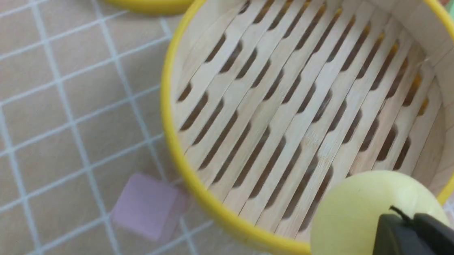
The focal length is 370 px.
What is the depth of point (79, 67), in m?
0.310
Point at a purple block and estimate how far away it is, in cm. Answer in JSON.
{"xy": [150, 207], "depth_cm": 24.0}
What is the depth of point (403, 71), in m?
0.300
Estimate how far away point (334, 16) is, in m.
0.315
